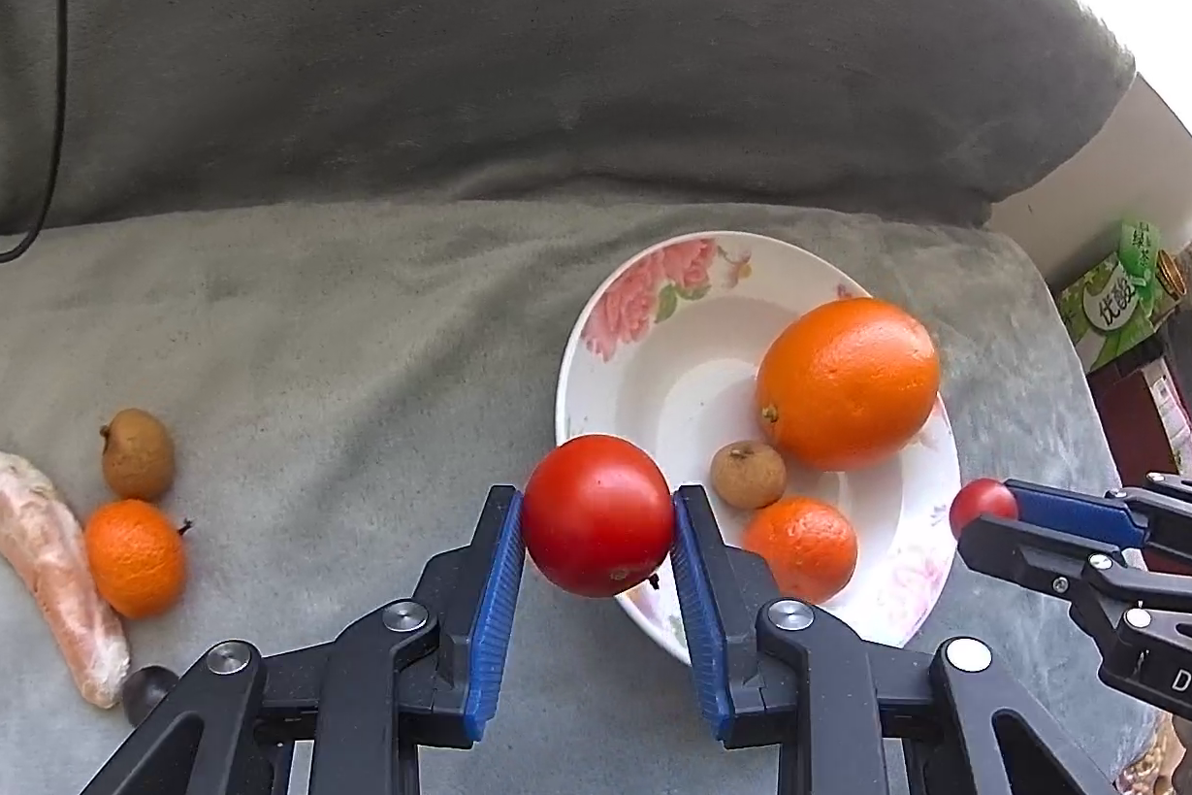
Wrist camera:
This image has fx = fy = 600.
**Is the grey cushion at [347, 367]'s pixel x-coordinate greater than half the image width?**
no

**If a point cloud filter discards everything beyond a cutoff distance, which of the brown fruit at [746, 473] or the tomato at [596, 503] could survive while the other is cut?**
the tomato

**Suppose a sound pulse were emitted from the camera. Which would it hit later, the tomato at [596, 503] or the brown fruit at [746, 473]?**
the brown fruit

